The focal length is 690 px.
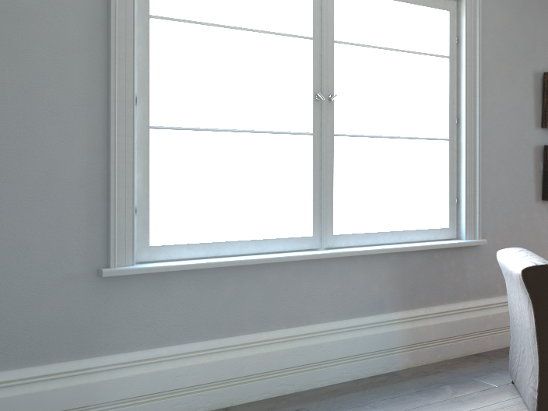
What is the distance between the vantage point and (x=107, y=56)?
10.9ft

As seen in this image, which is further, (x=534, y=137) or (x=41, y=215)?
(x=534, y=137)

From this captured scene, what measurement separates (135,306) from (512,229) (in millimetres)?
2825

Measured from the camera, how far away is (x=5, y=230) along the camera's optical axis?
313 cm

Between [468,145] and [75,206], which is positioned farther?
[468,145]

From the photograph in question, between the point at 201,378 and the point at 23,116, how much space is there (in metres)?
1.56

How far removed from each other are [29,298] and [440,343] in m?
2.60

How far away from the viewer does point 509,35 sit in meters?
4.83

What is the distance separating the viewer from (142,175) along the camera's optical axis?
11.4 feet

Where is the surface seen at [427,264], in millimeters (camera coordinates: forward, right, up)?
(4478, 1004, -384)

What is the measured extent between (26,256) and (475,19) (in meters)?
3.23

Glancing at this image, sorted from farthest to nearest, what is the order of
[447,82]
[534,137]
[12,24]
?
[534,137]
[447,82]
[12,24]

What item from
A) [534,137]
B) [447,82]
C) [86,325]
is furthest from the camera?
[534,137]

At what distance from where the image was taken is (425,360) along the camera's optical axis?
175 inches

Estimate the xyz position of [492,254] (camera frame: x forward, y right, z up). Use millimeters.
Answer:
(4807, 1539, -349)

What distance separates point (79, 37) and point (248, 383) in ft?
6.46

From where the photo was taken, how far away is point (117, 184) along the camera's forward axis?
11.0 feet

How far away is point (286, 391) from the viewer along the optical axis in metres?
3.89

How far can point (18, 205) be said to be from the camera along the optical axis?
3.15 meters

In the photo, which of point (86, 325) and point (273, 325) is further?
point (273, 325)

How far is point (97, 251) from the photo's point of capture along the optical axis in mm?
3346

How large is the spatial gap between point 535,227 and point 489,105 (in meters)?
1.01

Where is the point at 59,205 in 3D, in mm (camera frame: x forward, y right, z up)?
(3243, -984, 4)
